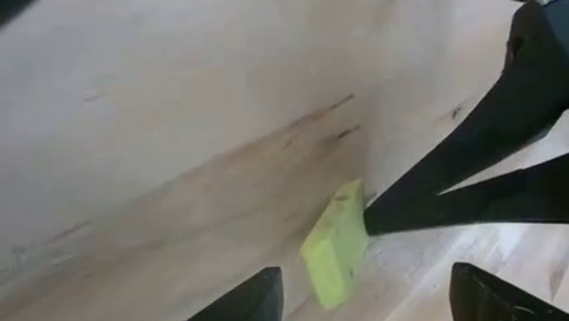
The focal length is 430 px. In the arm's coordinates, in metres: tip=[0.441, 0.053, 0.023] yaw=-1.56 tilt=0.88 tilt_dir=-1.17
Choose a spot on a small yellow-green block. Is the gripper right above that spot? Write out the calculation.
Small yellow-green block: at (333, 244)
Going straight down, the gripper lands at: (309, 268)
Offset right in the picture ≈ 0.007 m
Offset up in the picture ≈ 0.007 m
Picture right, in the arm's axes = (cos(yaw), sin(yaw)) = (cos(-1.56), sin(-1.56)) = (0.011, -1.000)
Picture up, in the arm's axes = (-sin(yaw), cos(yaw)) = (1.000, 0.011)
Move = offset right × picture right + offset up × picture up = 0.007 × (0.011, -1.000) + 0.007 × (1.000, 0.011) = (0.007, -0.007) m
Target = tip + move = (0.441, 0.053) + (0.007, -0.007) = (0.448, 0.046) m
Length of the move = √(0.007² + (-0.007)²) = 0.010 m
Lined up (within 0.02 m)? 0.010 < 0.02, so yes
